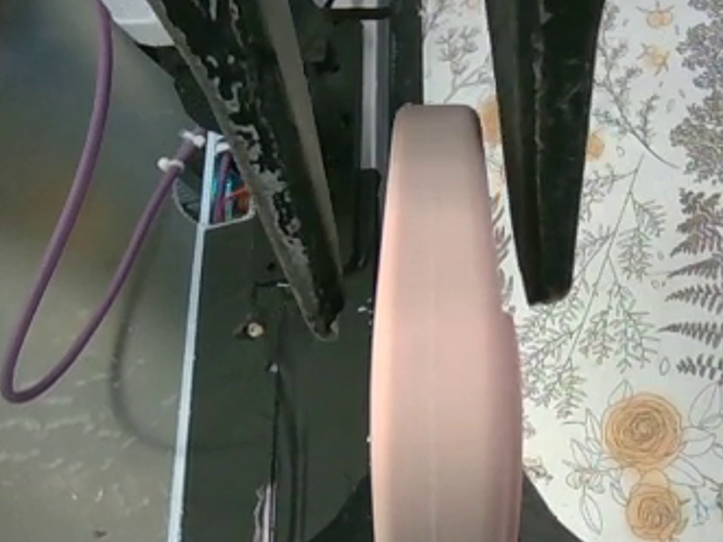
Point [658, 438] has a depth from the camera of 40.8 centimetres.
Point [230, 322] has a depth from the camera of 54.4 centimetres.
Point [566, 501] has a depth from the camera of 41.4 centimetres.
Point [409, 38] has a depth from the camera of 59.0 centimetres.
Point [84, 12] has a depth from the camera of 74.8 centimetres.
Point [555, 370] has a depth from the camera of 44.6 centimetres.
